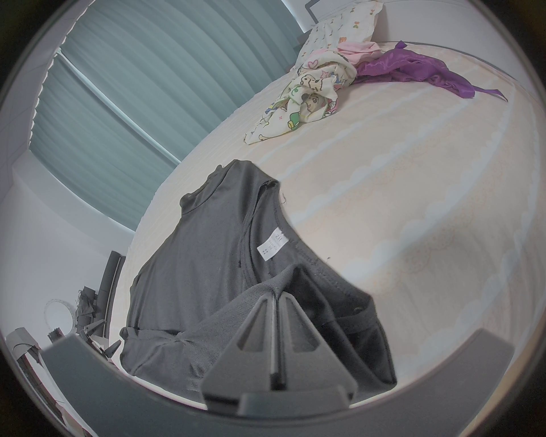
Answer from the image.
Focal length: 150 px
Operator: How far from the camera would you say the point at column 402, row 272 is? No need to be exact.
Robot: 0.08 meters
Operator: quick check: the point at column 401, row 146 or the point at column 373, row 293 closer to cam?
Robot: The point at column 373, row 293
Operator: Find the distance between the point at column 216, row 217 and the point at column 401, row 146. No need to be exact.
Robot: 0.28 meters
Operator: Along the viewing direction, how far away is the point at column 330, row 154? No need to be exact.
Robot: 0.17 meters
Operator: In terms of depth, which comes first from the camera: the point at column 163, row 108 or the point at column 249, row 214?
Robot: The point at column 249, row 214
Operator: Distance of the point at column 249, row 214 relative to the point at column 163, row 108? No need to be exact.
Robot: 1.63 meters
